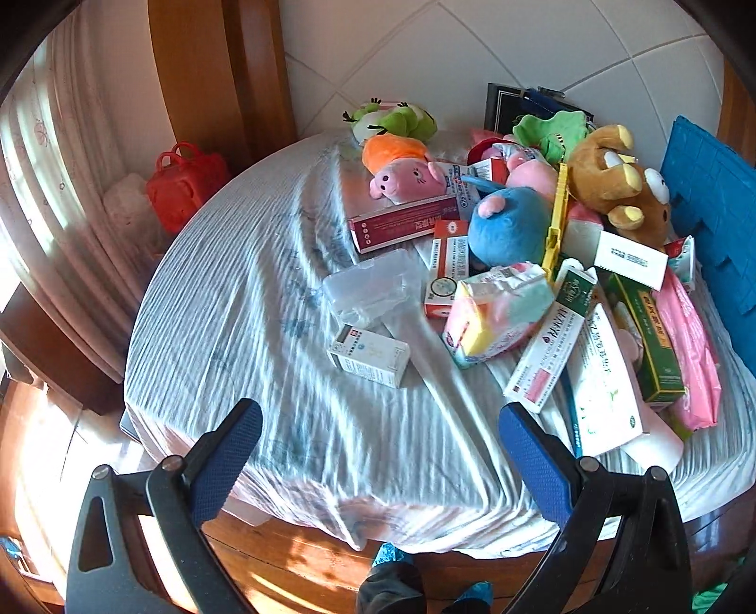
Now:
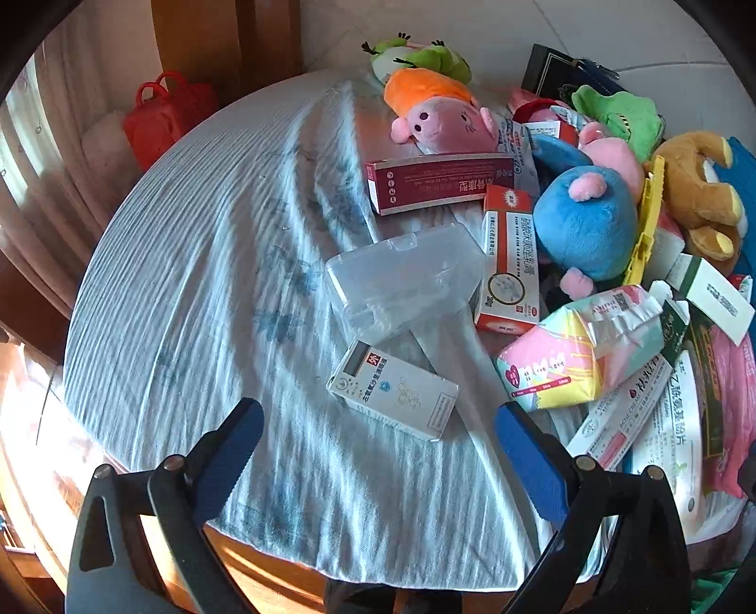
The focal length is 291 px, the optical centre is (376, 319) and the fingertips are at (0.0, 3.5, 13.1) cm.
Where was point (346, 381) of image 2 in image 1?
[338, 346]
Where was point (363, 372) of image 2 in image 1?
[348, 340]
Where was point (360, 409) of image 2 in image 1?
[348, 365]
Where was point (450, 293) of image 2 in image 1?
[408, 298]
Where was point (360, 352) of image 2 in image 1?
[346, 330]
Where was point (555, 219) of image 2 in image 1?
[475, 234]
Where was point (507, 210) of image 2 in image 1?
[448, 236]
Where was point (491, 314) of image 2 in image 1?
[433, 304]
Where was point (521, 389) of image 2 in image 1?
[455, 346]
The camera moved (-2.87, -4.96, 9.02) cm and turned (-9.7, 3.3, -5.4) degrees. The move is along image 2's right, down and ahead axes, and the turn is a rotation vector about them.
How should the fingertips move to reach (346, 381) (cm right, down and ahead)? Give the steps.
Same point in image 1: (338, 346)
Lens distortion: small
Corrected for the turn = (338, 346) rotated by (9.7, -3.3, 5.4) degrees = (321, 292)
Parallax in y = 292 − 381 = -89 px
Pixels from centre = 292 − 319 = -27 px
Depth = (focal length × move down − pixels from centre × move ahead) / parallax = (291 × (-4.96) − (-27) × 9.02) / (-89) = (-1443.36 − (-243.54)) / (-89) = -1199.82 / (-89) = 13.5 cm
Right of the camera = (x − centre x) × depth / focal length = (346 − 376) × 13.5 / 291 = -1.4 cm
Down from the camera = (y − centre y) × depth / focal length = (381 − 319) × 13.5 / 291 = 2.9 cm
Offset = (right, down, depth) − fingertips = (-1.4, 2.9, 13.5) − (0.0, 3.5, 13.1) = (-1.4, -0.6, 0.4) cm
Between the fingers? maybe
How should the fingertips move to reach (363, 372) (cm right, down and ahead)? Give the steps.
Same point in image 1: (348, 340)
Lens distortion: small
Corrected for the turn = (348, 340) rotated by (9.7, -3.3, 5.4) degrees = (331, 287)
Parallax in y = 287 − 372 = -85 px
Pixels from centre = 287 − 319 = -32 px
Depth = (focal length × move down − pixels from centre × move ahead) / parallax = (291 × (-4.96) − (-32) × 9.02) / (-85) = (-1443.36 − (-288.64)) / (-85) = -1154.72 / (-85) = 13.6 cm
Right of the camera = (x − centre x) × depth / focal length = (363 − 376) × 13.6 / 291 = -0.6 cm
Down from the camera = (y − centre y) × depth / focal length = (372 − 319) × 13.6 / 291 = 2.5 cm
Offset = (right, down, depth) − fingertips = (-0.6, 2.5, 13.6) − (0.0, 3.5, 13.1) = (-0.6, -1.0, 0.5) cm
Between the fingers? maybe
